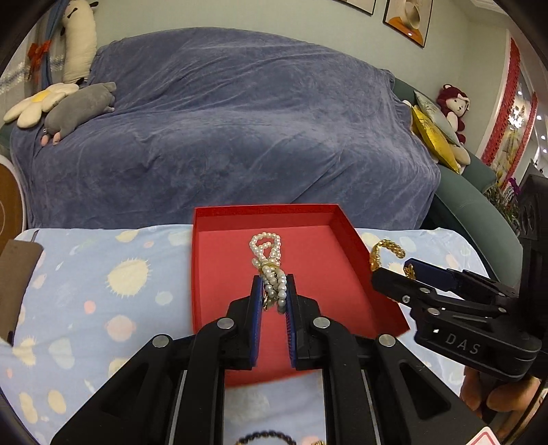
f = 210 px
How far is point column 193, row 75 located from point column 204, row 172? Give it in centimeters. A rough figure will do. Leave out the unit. 58
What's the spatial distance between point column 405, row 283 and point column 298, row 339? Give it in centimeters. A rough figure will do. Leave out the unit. 9
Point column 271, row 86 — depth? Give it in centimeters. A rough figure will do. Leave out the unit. 87
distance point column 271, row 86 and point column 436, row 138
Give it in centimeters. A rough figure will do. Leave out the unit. 105
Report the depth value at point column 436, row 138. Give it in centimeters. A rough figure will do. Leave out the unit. 96
